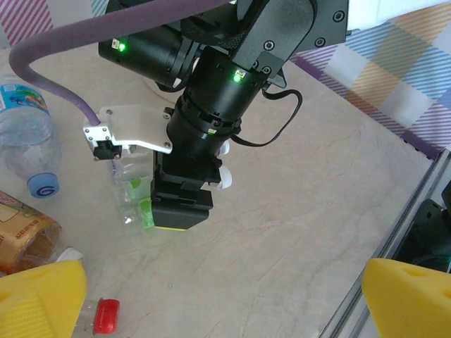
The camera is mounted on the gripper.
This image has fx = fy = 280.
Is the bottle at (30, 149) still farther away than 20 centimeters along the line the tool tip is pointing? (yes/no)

yes

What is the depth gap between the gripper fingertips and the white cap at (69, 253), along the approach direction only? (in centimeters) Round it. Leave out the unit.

15

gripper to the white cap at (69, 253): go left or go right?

left

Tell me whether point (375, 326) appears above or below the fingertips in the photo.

below

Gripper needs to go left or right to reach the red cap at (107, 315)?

left

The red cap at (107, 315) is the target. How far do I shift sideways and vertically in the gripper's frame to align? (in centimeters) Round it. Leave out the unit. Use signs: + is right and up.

-11, -17

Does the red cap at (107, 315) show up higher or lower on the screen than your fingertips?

lower

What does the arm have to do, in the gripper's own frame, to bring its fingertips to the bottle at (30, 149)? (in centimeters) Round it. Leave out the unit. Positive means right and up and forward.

-24, -5, 25

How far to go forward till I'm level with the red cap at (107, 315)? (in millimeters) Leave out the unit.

106

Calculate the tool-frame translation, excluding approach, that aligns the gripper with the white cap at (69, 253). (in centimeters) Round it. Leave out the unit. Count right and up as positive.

-16, -13

